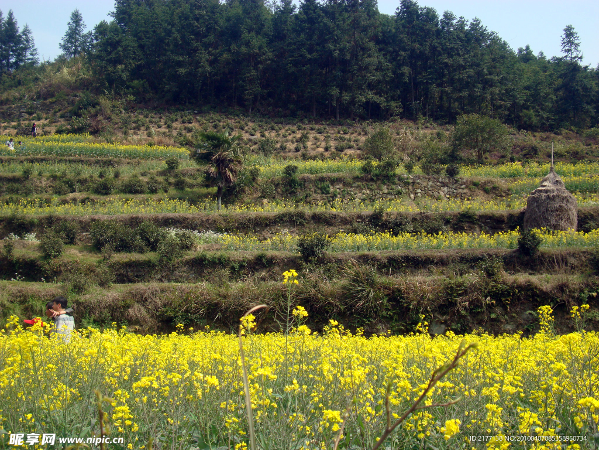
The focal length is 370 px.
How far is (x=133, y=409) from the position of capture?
2.97 metres

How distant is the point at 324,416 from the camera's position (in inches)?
100

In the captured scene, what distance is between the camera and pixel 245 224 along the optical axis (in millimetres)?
15039

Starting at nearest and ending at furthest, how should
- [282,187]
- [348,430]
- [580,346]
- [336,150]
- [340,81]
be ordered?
[348,430], [580,346], [282,187], [336,150], [340,81]

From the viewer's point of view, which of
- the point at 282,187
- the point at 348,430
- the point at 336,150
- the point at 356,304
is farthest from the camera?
the point at 336,150

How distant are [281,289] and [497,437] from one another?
26.2 feet

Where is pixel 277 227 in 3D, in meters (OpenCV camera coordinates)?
(-0.90, 0.11, 15.01)

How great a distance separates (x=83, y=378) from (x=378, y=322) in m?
7.96

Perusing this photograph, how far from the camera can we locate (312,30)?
139 ft

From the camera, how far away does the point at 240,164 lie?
16.7 metres

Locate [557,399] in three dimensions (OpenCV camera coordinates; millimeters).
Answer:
(2200, 1491, 3119)

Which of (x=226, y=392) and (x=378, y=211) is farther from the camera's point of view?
(x=378, y=211)

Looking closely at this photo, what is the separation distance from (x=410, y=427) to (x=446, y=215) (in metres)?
13.2

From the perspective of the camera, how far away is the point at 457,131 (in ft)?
84.9

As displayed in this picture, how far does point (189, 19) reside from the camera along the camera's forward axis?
146 ft

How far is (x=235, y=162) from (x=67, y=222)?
7.15 metres

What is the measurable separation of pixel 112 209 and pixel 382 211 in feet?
37.7

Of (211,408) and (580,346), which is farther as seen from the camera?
(580,346)

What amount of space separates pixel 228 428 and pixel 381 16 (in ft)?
173

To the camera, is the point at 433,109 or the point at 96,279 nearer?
the point at 96,279

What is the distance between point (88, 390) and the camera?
277 centimetres

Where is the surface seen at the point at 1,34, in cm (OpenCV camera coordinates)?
(-4403, -2804, 5397)

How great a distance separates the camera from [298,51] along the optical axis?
1622 inches
